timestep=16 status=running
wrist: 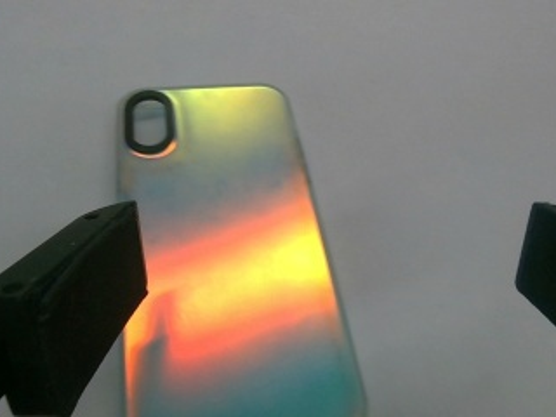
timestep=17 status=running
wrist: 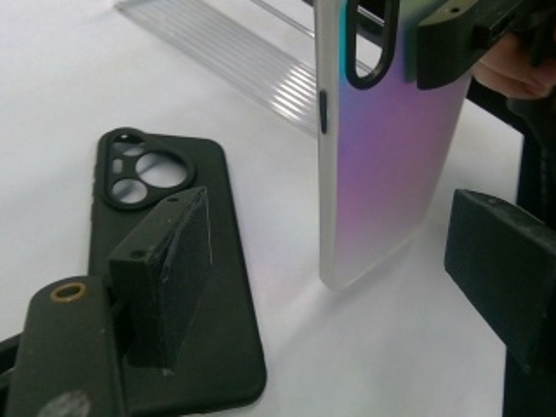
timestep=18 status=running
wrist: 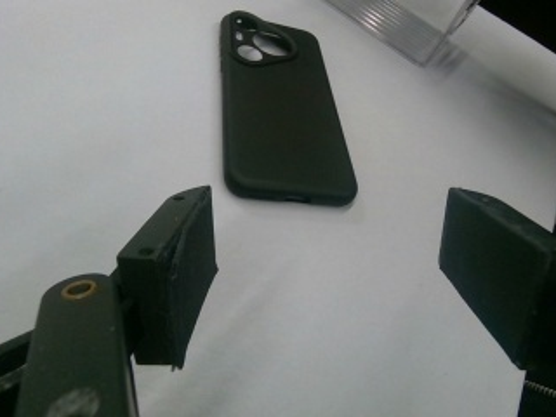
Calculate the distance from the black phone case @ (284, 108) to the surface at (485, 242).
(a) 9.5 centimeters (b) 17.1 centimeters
(b)
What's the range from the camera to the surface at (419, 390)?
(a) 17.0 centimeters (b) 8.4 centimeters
(a)
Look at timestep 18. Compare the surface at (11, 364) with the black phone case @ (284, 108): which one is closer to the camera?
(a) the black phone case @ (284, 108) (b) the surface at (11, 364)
(b)
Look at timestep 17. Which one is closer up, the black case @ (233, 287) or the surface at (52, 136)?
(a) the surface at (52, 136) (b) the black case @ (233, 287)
(b)
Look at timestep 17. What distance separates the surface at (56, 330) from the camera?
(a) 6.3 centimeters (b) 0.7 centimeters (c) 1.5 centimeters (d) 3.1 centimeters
(a)
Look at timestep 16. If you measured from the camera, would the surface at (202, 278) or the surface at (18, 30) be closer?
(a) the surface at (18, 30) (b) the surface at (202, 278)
(b)
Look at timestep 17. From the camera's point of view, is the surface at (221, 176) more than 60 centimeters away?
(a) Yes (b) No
(b)
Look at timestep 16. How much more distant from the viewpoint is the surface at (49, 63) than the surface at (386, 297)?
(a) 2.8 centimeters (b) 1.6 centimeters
(a)
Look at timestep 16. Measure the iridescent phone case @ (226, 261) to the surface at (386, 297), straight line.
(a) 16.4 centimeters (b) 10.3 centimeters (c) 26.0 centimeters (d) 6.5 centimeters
(d)
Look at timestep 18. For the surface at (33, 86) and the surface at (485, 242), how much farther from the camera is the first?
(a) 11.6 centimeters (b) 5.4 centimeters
(a)
